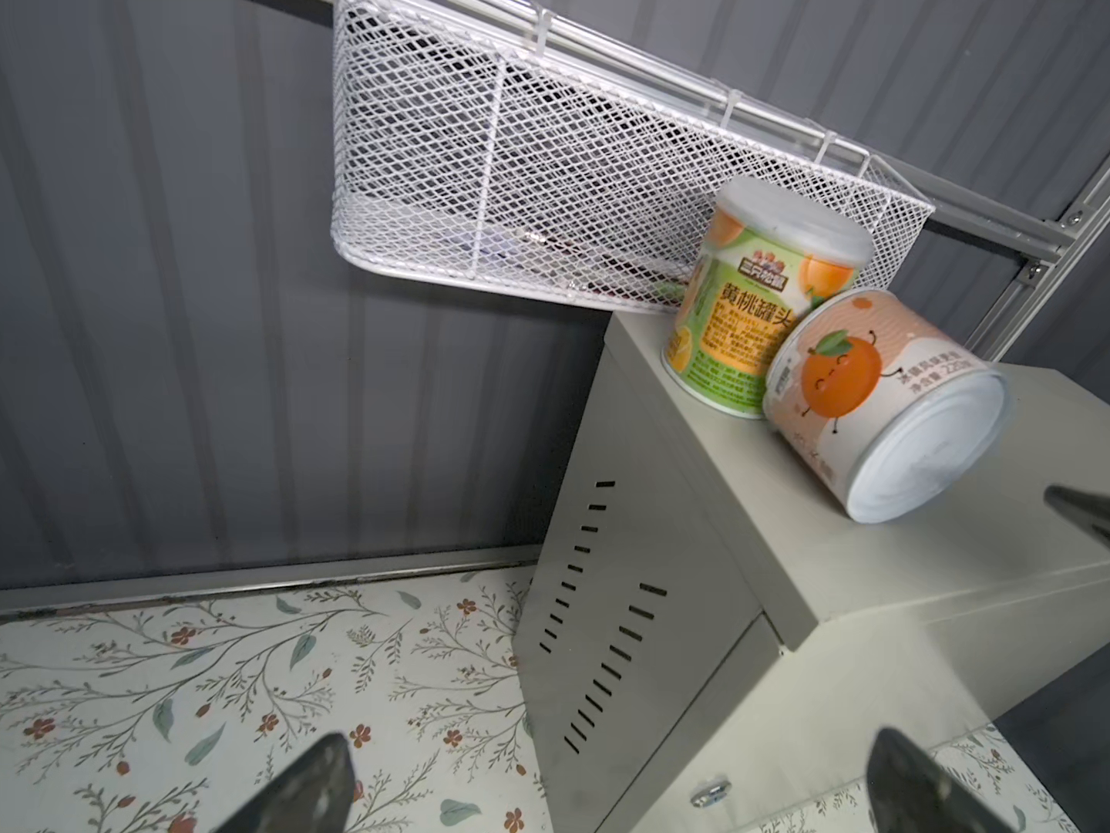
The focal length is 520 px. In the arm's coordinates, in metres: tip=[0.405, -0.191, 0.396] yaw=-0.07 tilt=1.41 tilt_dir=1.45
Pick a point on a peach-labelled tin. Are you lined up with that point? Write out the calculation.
Peach-labelled tin: at (886, 403)
Going straight down, the gripper lands: below the picture
Error right in the picture ≈ 0.101 m
Error up in the picture ≈ 0.120 m
Picture right, in the arm's axes = (cos(yaw), sin(yaw)) = (cos(-0.07), sin(-0.07)) = (0.998, -0.070)
Picture up, in the arm's axes = (-sin(yaw), cos(yaw)) = (0.070, 0.998)
Move = error right × picture right + error up × picture up = 0.101 × (0.998, -0.070) + 0.120 × (0.070, 0.998) = (0.109, 0.113) m
New position = tip + move = (0.405, -0.191) + (0.109, 0.113) = (0.514, -0.078) m
Distance to move = √(0.109² + 0.113²) = 0.157 m
Lined up (within 0.02 m)? 0.157 ≥ 0.02, so no
